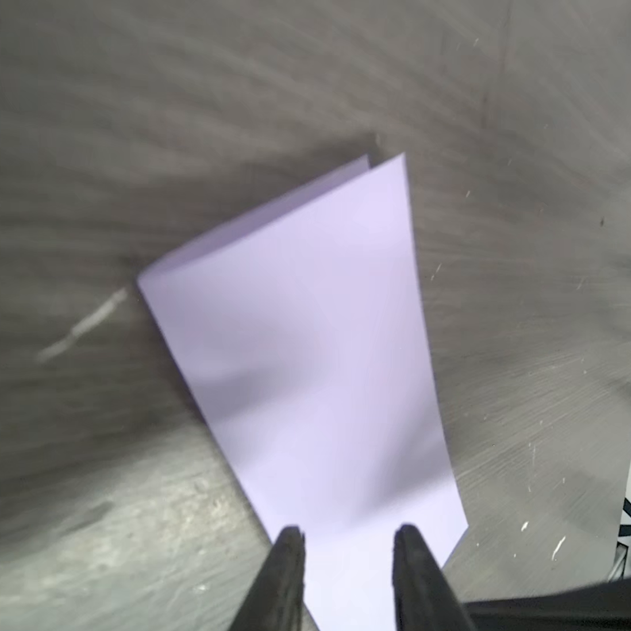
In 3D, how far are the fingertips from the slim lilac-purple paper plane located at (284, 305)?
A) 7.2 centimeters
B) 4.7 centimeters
A
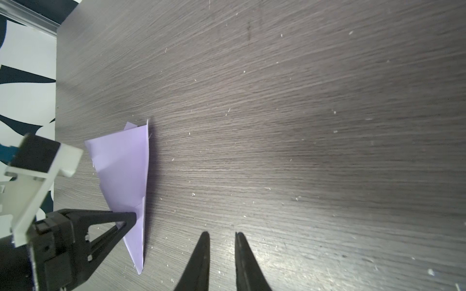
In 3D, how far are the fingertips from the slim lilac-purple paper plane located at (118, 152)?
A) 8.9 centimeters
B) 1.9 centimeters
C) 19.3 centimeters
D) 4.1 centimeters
C
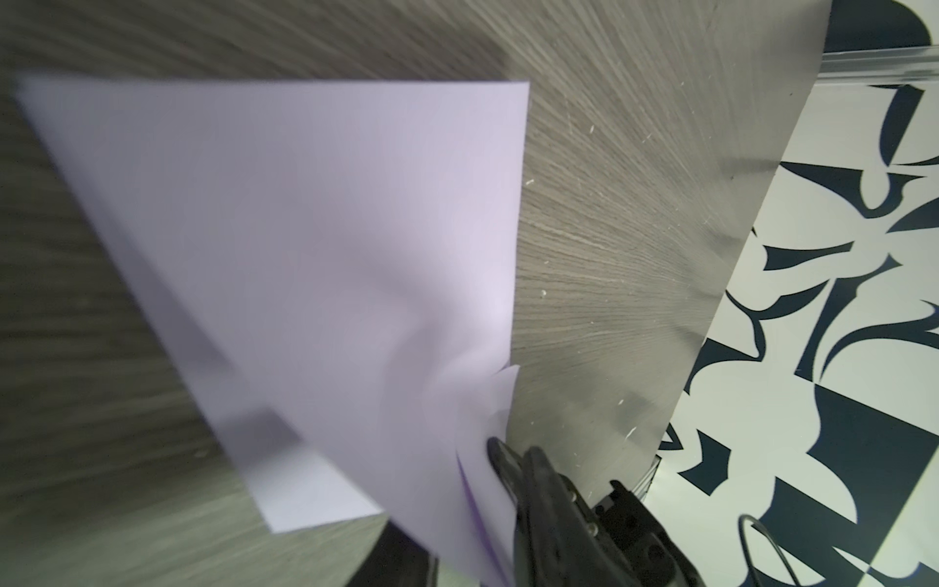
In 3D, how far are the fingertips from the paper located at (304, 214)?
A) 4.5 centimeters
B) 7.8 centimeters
B
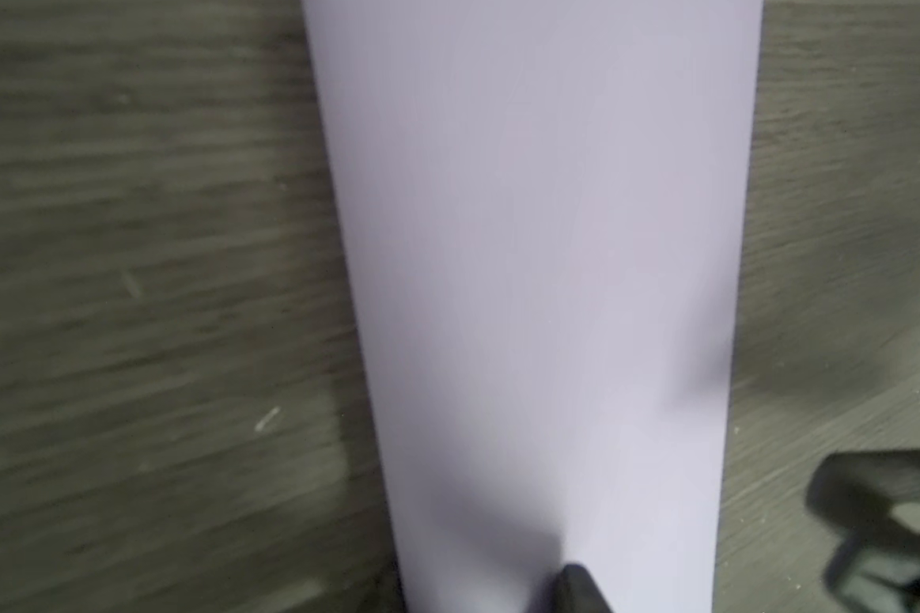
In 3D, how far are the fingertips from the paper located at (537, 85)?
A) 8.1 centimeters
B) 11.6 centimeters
A
